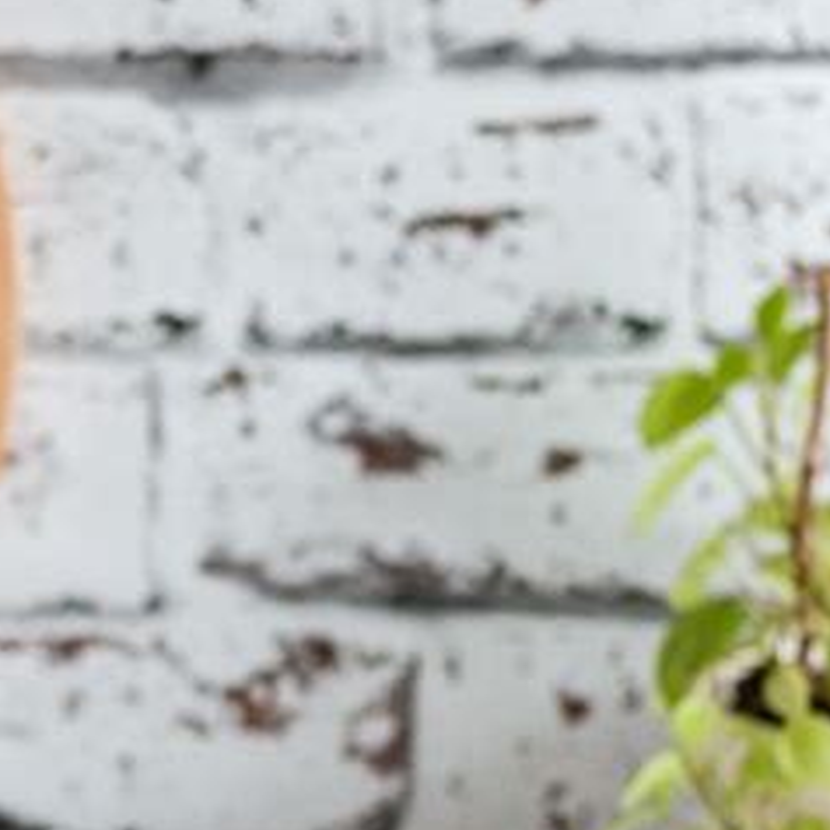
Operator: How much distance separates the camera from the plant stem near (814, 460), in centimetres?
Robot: 136
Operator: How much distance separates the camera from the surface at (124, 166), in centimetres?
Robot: 143
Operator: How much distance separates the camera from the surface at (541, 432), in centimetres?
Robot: 145
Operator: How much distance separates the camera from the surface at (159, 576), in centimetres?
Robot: 146
